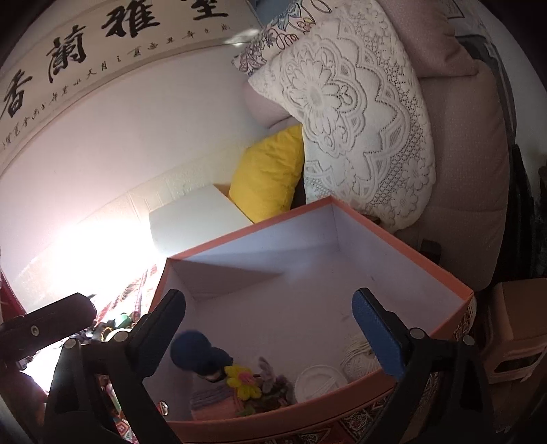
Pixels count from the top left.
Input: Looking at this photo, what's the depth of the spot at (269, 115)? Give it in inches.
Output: 28.9 in
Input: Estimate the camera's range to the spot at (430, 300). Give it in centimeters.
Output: 17.3 cm
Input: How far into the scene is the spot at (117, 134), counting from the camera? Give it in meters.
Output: 0.654 m
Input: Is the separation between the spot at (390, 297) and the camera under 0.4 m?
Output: yes
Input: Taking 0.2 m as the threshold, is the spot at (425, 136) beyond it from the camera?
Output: yes
